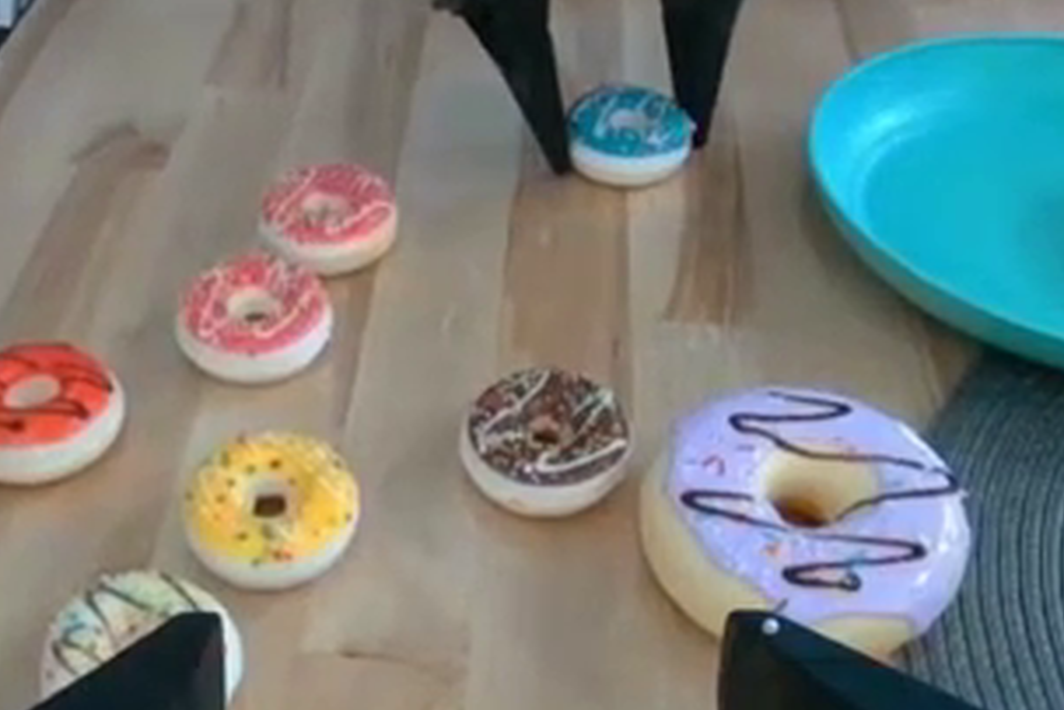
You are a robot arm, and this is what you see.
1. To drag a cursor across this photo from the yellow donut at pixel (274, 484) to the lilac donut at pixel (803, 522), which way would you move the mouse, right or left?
right
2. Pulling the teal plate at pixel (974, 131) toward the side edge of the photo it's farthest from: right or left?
left
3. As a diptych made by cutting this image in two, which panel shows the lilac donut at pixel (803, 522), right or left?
right
